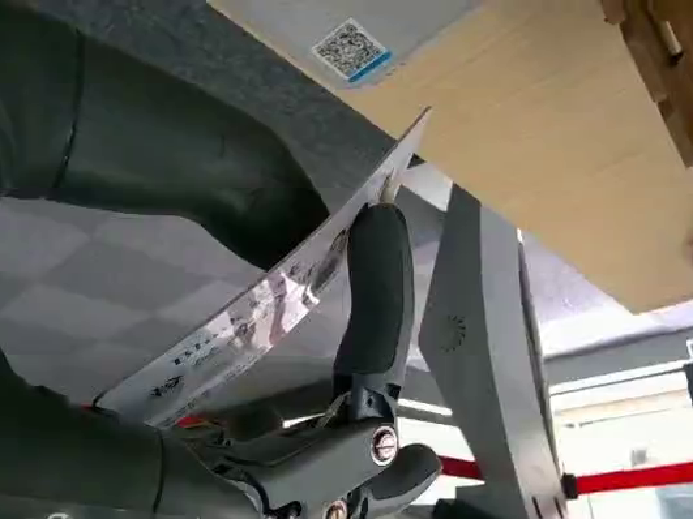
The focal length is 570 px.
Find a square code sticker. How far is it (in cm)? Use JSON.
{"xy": [364, 39], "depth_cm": 21.7}
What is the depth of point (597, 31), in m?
0.254
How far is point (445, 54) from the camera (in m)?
0.262
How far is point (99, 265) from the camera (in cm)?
224.4
